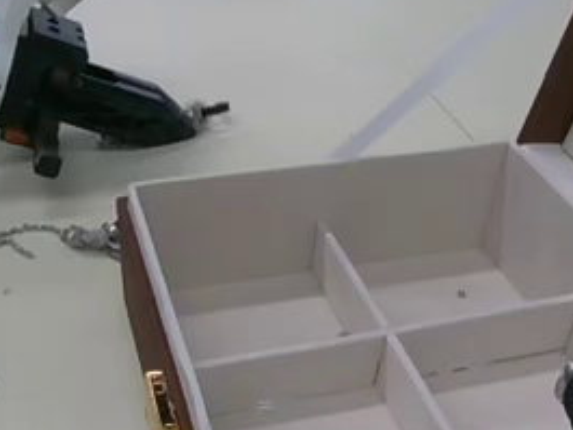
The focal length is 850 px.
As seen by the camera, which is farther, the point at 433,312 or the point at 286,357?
the point at 433,312

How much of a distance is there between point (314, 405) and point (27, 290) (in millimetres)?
134

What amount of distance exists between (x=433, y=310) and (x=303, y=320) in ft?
0.173

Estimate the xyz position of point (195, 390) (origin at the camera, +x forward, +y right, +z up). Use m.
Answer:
(0.224, -0.025, -0.047)

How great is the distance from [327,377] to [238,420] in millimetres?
35

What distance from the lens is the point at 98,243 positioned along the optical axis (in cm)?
37.4

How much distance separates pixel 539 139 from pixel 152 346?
0.628 feet

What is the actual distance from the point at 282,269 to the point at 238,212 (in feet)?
0.108

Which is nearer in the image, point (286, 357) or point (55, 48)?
point (286, 357)

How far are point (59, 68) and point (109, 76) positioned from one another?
0.106ft

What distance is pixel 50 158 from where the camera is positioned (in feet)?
1.313

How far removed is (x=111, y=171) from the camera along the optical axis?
1.402 ft

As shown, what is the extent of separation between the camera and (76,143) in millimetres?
448

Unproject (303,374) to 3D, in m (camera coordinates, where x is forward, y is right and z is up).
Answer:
(0.293, 0.006, -0.056)

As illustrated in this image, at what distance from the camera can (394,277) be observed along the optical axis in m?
0.355

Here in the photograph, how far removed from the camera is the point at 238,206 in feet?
1.088

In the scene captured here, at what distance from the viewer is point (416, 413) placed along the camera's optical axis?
0.279 meters

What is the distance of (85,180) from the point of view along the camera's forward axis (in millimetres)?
420

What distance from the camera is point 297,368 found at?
290 millimetres

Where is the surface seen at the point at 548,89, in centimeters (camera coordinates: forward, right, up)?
(35.9, 10.4, 4.9)
